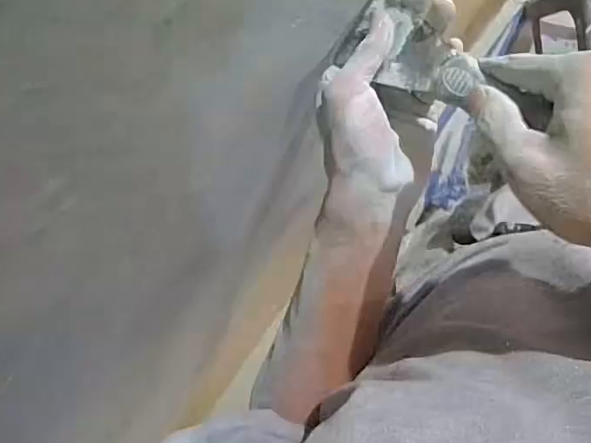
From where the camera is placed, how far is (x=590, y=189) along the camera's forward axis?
193 millimetres

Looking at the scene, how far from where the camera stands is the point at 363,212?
0.323 meters

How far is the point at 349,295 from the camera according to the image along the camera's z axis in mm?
341

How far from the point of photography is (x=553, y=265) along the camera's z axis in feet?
1.043

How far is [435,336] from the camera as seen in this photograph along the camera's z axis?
1.060 feet

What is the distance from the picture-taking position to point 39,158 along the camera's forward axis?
0.539 ft

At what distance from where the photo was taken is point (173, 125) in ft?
0.791

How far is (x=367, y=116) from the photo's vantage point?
0.307 metres
